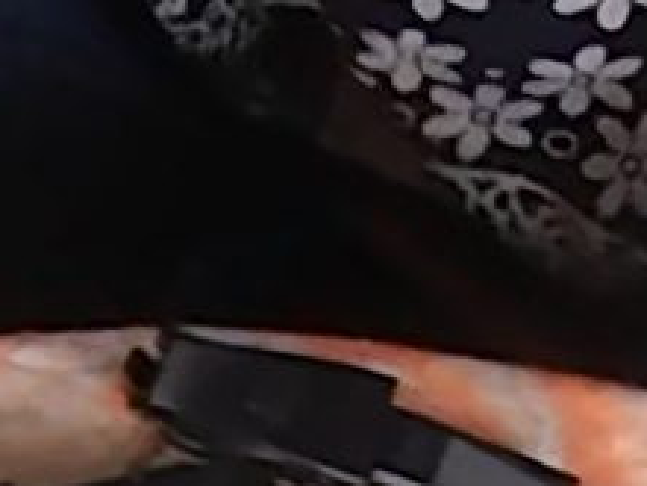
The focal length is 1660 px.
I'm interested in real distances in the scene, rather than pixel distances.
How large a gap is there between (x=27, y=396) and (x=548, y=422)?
0.092 m

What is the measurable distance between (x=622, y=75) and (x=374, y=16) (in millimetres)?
55

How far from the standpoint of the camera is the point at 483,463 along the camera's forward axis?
10.83 inches

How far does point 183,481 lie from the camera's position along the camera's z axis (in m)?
0.286

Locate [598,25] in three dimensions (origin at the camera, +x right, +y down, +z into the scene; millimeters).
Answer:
(57, -45, 337)

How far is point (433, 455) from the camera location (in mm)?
273

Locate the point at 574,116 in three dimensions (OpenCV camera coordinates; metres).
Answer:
(0.056, -0.028, 0.367)

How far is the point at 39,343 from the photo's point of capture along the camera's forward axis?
0.993 ft

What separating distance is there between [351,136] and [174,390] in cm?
17.0

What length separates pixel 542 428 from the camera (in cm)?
29.0

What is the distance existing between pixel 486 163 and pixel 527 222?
0.056ft

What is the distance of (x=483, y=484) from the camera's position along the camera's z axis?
275mm

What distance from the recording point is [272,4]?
411 millimetres

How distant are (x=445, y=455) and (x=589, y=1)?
0.351ft

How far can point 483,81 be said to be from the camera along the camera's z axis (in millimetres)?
362

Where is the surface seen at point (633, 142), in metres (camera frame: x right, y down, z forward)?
(0.068, -0.022, 0.362)

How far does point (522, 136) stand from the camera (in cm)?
37.7
